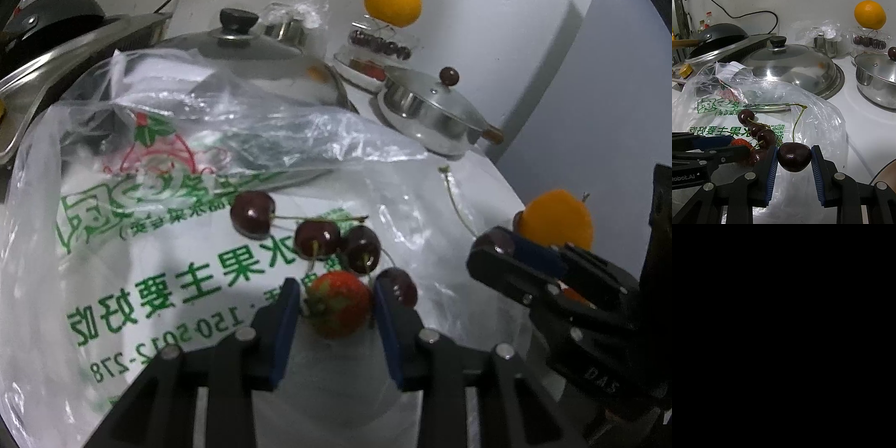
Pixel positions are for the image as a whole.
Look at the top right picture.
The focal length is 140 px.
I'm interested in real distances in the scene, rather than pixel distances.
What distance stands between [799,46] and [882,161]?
330 millimetres

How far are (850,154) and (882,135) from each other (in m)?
0.07

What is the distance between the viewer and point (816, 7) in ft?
1.43

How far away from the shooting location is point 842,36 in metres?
0.41

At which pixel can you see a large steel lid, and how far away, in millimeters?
[789,70], 278 millimeters

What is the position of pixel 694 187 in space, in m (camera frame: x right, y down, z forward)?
(-0.128, 0.105, 0.149)

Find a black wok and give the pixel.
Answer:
[715,35]

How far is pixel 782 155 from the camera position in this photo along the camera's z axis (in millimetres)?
110

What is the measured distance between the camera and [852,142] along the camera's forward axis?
183mm

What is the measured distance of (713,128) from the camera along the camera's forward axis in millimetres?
243

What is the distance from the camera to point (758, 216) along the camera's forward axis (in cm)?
12.1

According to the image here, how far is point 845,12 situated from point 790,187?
564 mm

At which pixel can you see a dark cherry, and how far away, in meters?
(794, 157), 0.107 meters

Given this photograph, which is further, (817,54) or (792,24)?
(792,24)

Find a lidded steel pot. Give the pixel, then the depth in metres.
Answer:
[890,81], 0.179 metres

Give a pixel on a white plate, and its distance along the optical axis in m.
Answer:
(891, 170), 0.110 m

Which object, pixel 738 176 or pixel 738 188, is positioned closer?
pixel 738 188

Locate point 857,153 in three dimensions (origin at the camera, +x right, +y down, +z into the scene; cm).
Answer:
(9.8, 5.7, 16.7)

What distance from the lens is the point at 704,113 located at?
0.883ft

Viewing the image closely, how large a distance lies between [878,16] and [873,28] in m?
0.04

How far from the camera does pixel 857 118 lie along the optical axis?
0.716 feet

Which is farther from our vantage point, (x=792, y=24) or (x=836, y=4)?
(x=792, y=24)
